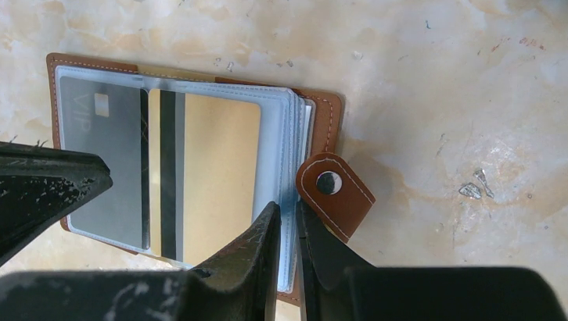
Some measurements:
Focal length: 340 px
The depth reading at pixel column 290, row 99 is 14cm.
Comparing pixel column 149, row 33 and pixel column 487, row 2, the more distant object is pixel column 149, row 33.
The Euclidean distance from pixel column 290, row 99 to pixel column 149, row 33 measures 8cm.
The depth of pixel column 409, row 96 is 13cm.
